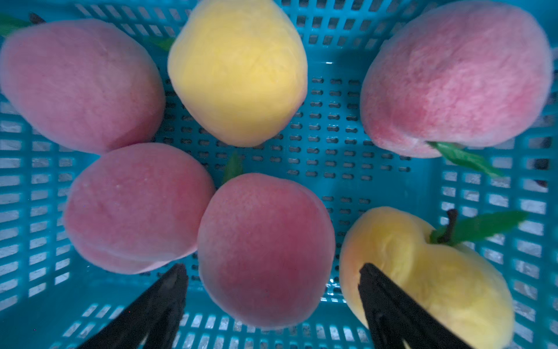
### To line the hand up with the teal basket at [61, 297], how far left or right, and how far up or down?
Left 6.5 inches, down 2.6 inches

### Does the TCP fall short of the teal basket after 2 inches along its heading?
No

